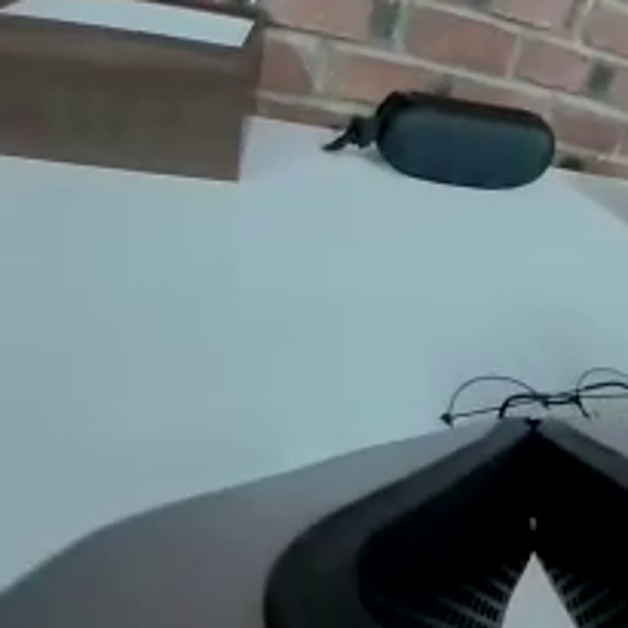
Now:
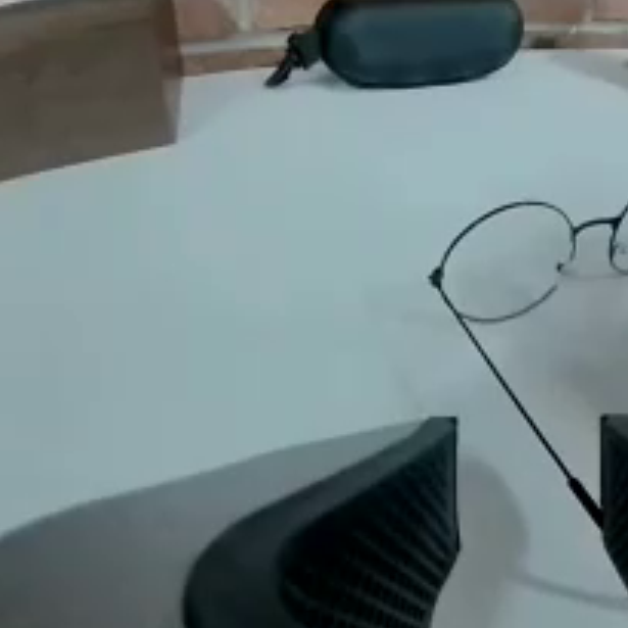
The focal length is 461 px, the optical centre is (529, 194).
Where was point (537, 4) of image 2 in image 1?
[574, 130]
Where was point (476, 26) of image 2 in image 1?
[514, 147]
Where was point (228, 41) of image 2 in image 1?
[300, 97]
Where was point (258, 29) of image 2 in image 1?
[329, 94]
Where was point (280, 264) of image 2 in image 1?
[304, 319]
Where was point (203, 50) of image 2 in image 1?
[278, 99]
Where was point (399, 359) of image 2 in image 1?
[381, 424]
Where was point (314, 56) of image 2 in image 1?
[370, 138]
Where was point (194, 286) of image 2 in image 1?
[231, 317]
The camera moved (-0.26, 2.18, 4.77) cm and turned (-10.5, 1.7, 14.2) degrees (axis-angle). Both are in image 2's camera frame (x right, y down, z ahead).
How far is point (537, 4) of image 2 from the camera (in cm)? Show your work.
Same point in image 1: (574, 130)
Lens distortion: too large to triangulate
Depth by eye: about 47.5 cm
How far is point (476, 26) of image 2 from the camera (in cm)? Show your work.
Same point in image 1: (514, 147)
Lens distortion: too large to triangulate
Depth by eye: about 34.1 cm
